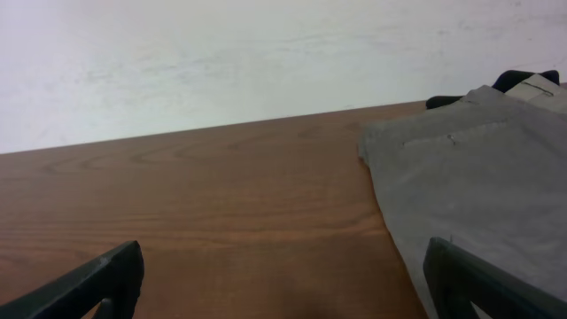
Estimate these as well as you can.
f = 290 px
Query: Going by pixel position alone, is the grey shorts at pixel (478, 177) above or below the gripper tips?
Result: above
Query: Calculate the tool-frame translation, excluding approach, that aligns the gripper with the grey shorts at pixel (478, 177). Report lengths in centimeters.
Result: 21.5 to the right; 7.8 down
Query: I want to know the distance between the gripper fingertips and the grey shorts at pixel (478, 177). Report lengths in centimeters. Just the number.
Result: 30.7
